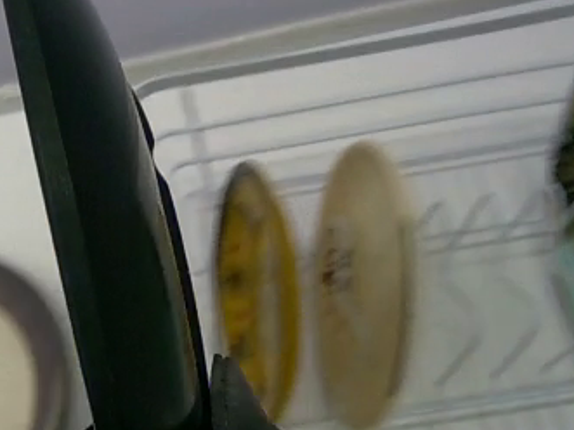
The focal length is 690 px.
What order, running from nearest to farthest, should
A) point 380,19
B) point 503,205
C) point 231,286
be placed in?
1. point 231,286
2. point 503,205
3. point 380,19

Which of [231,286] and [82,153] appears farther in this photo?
[231,286]

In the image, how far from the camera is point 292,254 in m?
0.307

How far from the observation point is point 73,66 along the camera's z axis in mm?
93

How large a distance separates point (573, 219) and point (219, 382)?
346 mm

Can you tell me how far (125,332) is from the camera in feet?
0.284

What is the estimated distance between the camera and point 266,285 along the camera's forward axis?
330mm

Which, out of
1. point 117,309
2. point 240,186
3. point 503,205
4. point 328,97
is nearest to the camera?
point 117,309

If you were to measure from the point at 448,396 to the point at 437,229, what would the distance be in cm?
11.5

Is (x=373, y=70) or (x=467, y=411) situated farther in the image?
(x=373, y=70)

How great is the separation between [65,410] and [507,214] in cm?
31.0

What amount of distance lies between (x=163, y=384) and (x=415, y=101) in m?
0.462

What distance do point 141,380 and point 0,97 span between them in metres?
0.541

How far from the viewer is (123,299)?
8.8cm

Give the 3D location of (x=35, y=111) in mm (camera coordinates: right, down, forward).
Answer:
(-32, -13, 86)

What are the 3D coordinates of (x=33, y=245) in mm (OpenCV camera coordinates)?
(-182, 21, 477)

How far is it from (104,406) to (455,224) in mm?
409

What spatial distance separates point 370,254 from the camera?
33.2 centimetres

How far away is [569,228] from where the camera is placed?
0.421 m

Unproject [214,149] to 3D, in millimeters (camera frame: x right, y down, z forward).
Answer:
(-55, -48, 516)

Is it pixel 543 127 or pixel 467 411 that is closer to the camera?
pixel 467 411

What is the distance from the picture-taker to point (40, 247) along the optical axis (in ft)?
1.564

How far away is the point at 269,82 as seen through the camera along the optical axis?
54.9cm
